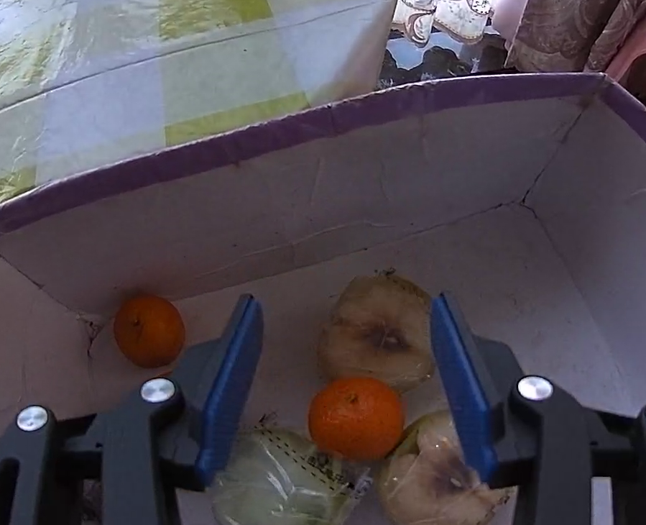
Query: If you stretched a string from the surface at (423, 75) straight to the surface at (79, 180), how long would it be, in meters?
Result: The distance is about 1.016m.
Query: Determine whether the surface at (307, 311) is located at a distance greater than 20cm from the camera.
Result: yes
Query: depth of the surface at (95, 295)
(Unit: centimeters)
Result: Estimated at 20.3cm.
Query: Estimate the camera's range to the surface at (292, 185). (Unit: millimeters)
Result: Roughly 180mm.
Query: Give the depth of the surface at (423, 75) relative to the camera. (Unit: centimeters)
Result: Somewhere near 99.5cm.
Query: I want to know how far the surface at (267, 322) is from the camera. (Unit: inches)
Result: The surface at (267, 322) sits about 9.3in away.
